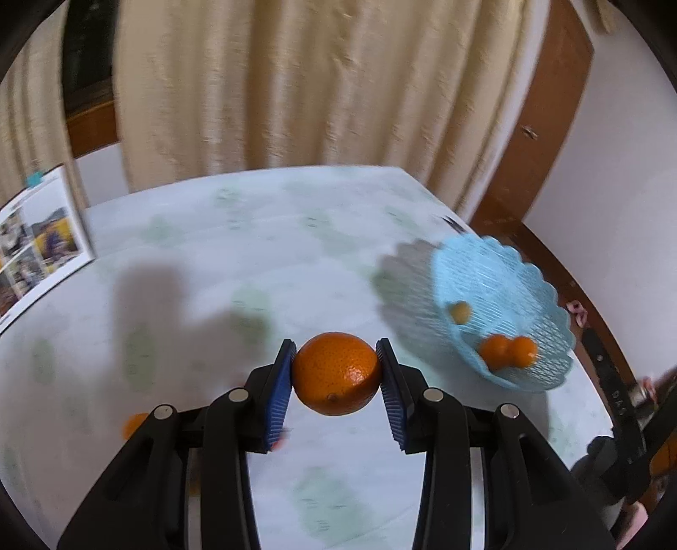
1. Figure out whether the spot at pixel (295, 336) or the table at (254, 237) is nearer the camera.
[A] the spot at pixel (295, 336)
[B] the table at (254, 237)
[A] the spot at pixel (295, 336)
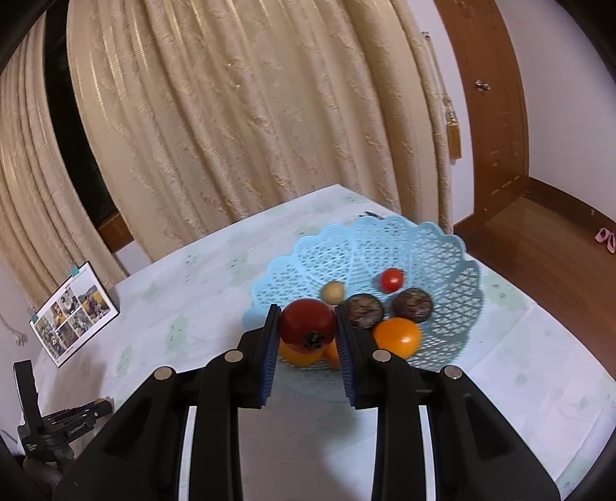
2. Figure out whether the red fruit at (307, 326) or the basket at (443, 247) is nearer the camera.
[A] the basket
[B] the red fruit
[B] the red fruit
